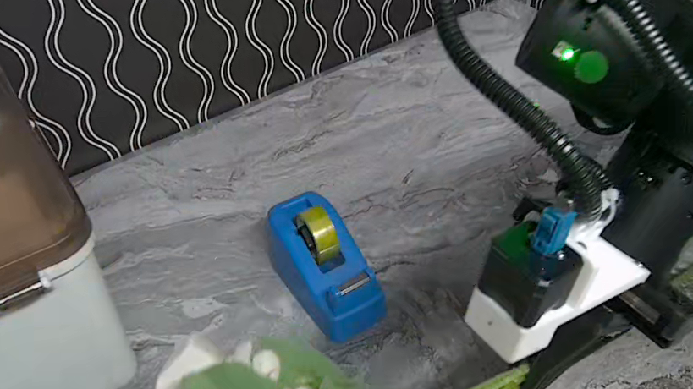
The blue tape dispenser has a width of 6.0 centimeters.
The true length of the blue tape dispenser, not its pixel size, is 11.6 centimeters.
